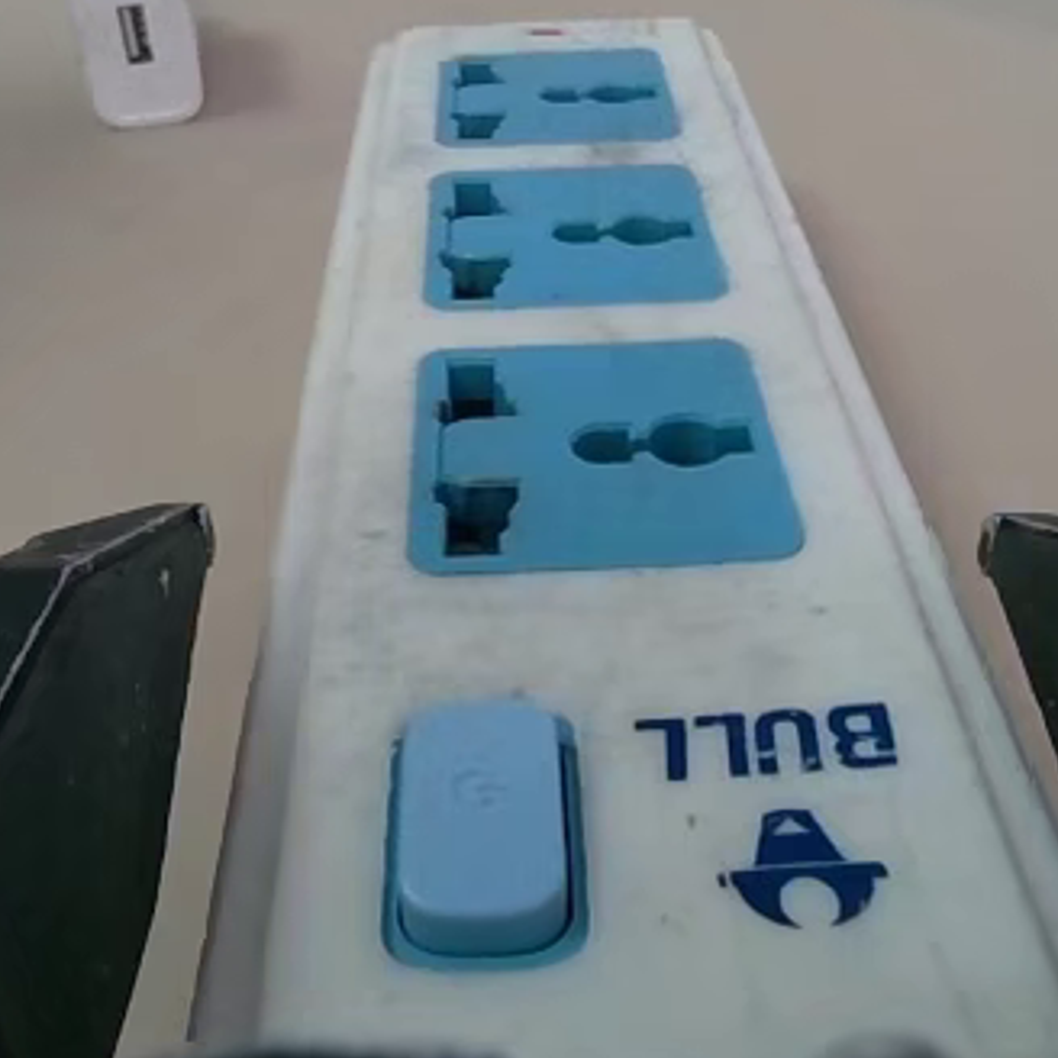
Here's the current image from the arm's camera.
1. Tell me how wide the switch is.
0.4 inches
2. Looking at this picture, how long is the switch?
0.7 inches
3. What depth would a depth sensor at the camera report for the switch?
3.1 inches
